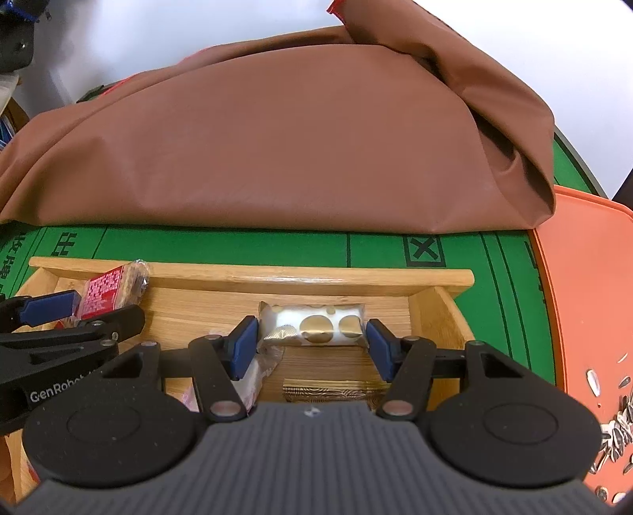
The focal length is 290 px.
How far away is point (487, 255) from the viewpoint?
0.699 feet

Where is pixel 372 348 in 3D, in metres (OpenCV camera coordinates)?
(0.026, 0.041, 0.119)

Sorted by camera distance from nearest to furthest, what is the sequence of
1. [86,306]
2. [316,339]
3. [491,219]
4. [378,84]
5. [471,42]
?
[316,339] → [86,306] → [491,219] → [378,84] → [471,42]

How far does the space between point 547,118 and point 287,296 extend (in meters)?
0.33

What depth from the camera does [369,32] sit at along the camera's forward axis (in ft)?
1.02

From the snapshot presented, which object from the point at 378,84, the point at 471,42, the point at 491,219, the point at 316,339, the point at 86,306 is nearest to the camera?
the point at 316,339

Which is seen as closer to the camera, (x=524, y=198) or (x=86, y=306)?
(x=86, y=306)

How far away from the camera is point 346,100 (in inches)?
9.26

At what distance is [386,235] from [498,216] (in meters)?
0.10

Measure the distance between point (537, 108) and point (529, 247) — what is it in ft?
0.52

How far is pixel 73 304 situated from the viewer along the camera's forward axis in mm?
163

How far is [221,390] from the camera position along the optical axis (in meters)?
0.06

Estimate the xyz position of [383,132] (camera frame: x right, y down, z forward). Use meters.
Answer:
(0.059, -0.098, 0.225)

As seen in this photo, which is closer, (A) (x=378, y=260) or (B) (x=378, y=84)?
(A) (x=378, y=260)

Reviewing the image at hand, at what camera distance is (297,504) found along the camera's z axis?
0.106 ft

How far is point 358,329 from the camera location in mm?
143

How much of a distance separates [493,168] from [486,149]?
0.04m

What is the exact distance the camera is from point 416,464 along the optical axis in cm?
3.9

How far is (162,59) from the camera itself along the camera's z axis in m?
0.57

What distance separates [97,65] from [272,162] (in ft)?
2.69

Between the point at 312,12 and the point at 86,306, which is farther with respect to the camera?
the point at 312,12

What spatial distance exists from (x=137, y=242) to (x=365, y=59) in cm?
29.2

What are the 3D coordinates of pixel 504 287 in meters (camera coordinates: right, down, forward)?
(0.151, 0.028, 0.197)
